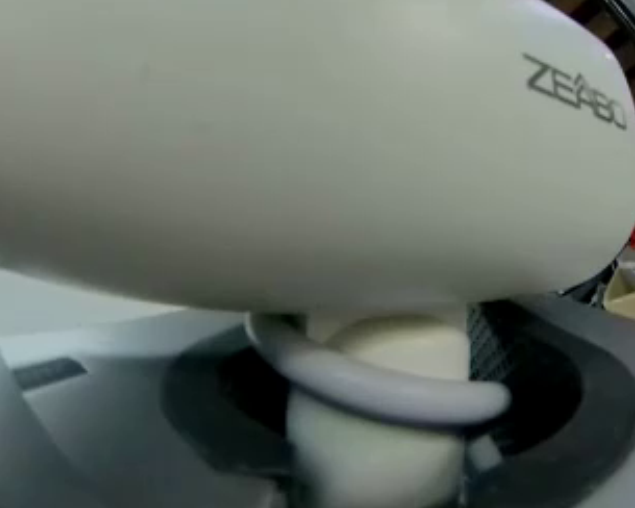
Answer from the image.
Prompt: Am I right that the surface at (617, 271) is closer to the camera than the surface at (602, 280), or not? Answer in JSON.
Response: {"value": true}

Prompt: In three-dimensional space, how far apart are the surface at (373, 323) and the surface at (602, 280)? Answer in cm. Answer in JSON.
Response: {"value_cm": 137.9}

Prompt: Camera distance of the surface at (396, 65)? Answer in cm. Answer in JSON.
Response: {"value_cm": 3.8}

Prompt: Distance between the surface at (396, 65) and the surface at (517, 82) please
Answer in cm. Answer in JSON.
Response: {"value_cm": 2.5}

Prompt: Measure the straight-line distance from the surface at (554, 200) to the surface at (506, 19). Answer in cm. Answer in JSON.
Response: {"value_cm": 3.8}

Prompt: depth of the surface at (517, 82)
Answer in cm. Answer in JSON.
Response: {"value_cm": 4.2}

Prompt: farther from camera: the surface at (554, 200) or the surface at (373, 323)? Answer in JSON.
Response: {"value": "surface at (373, 323)"}

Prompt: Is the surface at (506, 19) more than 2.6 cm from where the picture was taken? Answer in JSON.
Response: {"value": true}

